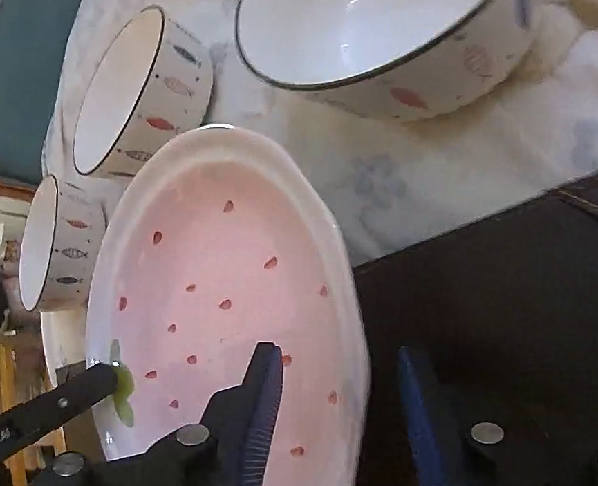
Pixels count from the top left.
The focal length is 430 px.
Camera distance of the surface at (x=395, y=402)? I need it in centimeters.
The surface at (x=395, y=402) sits about 13.3 centimeters away.

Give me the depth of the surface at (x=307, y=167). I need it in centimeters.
It's about 18.0 centimeters away.

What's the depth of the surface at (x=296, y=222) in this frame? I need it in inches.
Estimated at 6.2 inches.

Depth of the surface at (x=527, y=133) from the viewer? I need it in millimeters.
About 117 millimeters.

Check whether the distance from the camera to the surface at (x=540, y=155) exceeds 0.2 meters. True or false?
false

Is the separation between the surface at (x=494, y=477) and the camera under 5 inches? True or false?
true

